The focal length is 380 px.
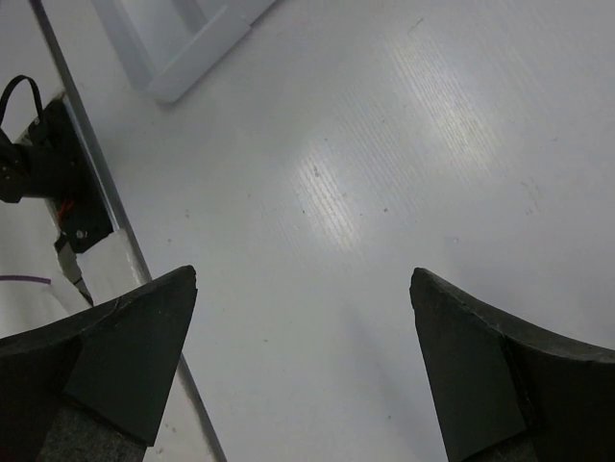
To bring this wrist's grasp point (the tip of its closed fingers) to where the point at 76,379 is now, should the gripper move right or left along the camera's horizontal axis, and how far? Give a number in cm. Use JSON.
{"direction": "left", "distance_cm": 4.4}

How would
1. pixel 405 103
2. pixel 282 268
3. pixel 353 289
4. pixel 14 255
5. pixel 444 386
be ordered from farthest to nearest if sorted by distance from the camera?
1. pixel 14 255
2. pixel 282 268
3. pixel 353 289
4. pixel 405 103
5. pixel 444 386

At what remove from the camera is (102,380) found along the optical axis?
0.283 ft

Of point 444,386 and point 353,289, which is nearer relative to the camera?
point 444,386

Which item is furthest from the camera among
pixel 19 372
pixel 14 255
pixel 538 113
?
pixel 14 255

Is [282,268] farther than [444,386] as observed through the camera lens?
Yes

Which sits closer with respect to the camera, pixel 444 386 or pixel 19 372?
pixel 19 372

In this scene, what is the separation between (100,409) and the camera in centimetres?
8.5

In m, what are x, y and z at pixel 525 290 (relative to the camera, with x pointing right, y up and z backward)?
(0.163, -0.048, -0.291)

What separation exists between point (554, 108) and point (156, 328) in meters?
0.309

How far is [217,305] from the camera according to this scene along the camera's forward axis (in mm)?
406

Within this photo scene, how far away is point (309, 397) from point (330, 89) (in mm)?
294

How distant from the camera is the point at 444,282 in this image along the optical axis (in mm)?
124

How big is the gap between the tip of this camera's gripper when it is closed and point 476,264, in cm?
20.7

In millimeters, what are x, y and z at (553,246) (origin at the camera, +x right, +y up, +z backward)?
(180, -14, -283)

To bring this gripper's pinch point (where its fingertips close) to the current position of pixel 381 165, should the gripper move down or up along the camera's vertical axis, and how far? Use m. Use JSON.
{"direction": "up", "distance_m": 0.075}

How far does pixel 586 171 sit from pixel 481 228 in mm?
83

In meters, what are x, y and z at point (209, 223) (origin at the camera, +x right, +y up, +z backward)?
(-0.115, 0.005, -0.409)

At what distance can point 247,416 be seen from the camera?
0.393 metres

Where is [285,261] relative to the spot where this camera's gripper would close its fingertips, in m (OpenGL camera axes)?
(-0.024, -0.013, -0.224)

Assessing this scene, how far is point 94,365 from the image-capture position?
0.083 metres

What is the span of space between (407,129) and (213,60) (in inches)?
8.63

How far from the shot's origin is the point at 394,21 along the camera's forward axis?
0.328m

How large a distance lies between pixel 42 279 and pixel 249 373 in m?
0.355

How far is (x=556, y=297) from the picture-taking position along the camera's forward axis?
0.929 ft

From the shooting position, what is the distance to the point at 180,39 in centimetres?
41.5

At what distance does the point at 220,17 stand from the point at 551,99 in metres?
0.294
